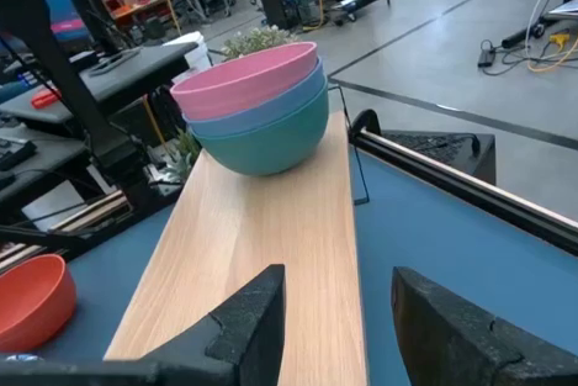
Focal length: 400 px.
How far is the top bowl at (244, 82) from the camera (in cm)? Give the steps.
Actual span ≈ 13.6 cm
Opposite edges: (178, 104), (315, 59)
Span in pixels = √((315 - 178)² + (104 - 59)²) = 144 px
Depth = focal length × actual span / span in pixels = 400 × 13.6 / 144 = 37.8 cm
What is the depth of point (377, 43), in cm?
391.3
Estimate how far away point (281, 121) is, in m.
0.369
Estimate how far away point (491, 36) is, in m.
3.253
